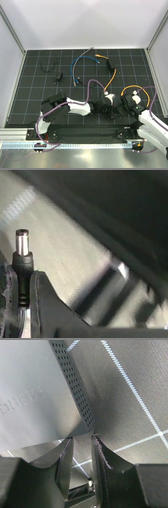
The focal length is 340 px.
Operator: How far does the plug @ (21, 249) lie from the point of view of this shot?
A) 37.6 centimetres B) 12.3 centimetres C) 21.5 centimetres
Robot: B)
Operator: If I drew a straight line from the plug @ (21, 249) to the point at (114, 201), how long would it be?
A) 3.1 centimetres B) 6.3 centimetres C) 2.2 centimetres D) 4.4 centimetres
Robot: D)
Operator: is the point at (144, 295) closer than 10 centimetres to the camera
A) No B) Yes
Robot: A)
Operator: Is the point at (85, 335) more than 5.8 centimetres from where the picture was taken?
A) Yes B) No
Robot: B)
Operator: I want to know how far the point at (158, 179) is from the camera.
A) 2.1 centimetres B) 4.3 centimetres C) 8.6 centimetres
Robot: C)
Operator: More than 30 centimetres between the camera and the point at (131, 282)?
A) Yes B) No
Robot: B)
